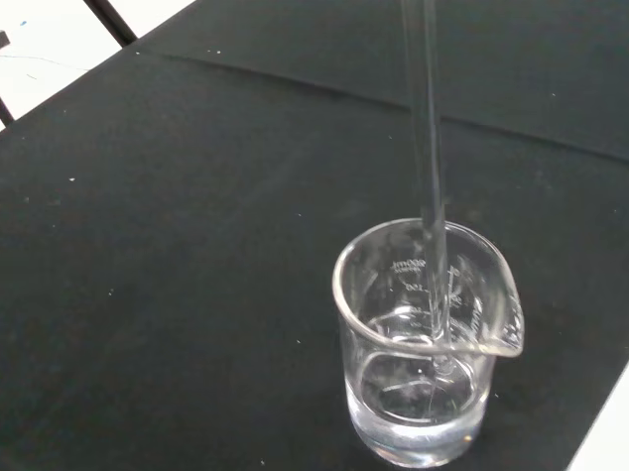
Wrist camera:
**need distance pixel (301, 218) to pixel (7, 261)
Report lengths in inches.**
about 7.5 inches

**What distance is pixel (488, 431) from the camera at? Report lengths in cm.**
about 28.6 centimetres

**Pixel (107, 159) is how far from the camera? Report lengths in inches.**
about 18.2 inches

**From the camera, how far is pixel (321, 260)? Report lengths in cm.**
about 37.1 centimetres

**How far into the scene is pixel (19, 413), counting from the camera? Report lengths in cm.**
about 31.4 centimetres

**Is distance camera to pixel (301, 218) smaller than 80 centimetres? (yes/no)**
yes

